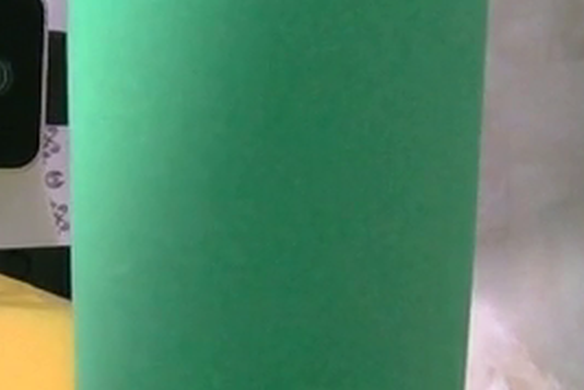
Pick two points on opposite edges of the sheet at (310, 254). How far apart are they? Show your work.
Physical size ≈ 3.3 cm
Edge pixels: (75, 254), (473, 254)
Apparent size = 473 - 75 = 398 px
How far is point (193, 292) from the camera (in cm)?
6.6
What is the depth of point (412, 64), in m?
0.065
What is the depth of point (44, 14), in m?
0.195
